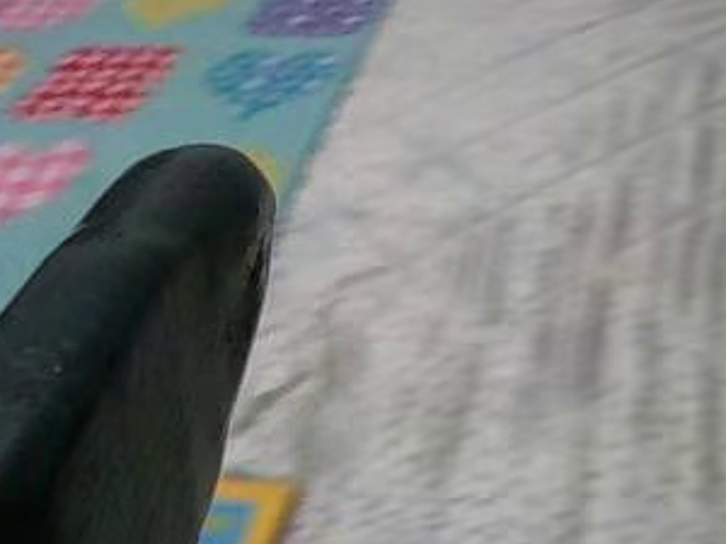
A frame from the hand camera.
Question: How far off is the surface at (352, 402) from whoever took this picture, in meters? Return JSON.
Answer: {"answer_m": 0.640}

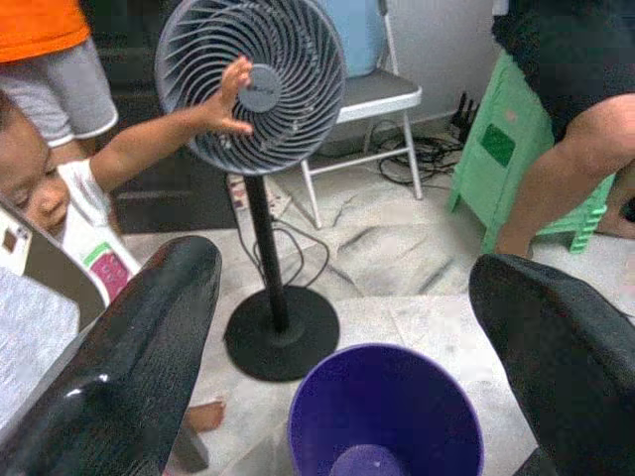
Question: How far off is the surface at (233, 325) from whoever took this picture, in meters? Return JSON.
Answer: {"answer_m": 1.033}

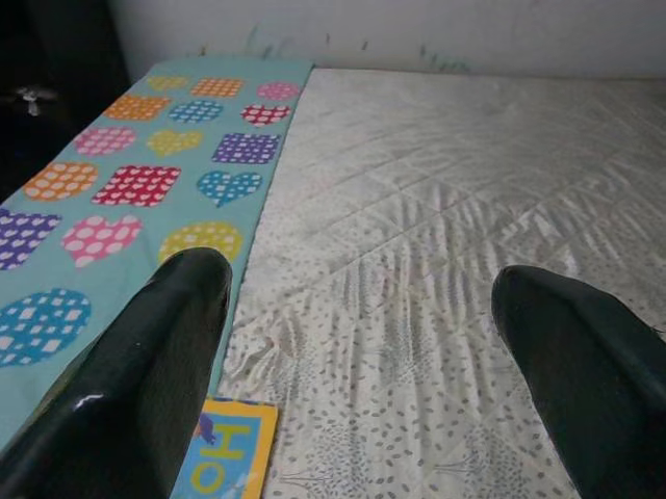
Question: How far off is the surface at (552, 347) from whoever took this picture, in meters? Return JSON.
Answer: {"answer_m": 0.079}

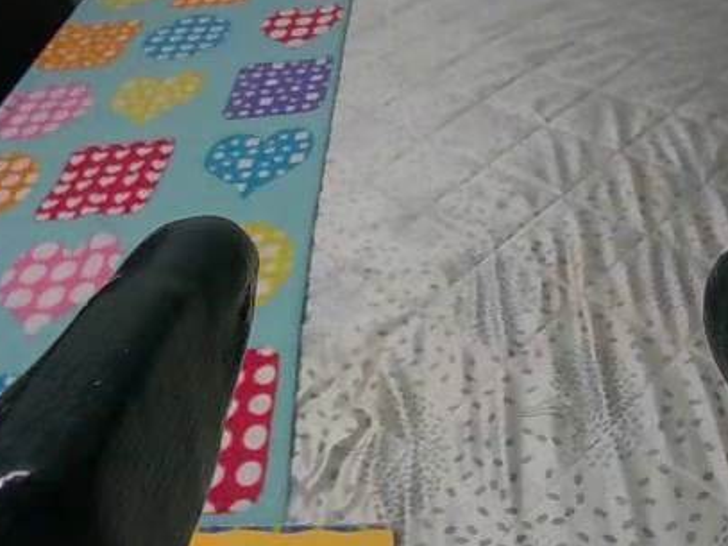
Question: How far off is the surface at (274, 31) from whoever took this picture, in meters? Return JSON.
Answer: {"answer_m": 1.080}

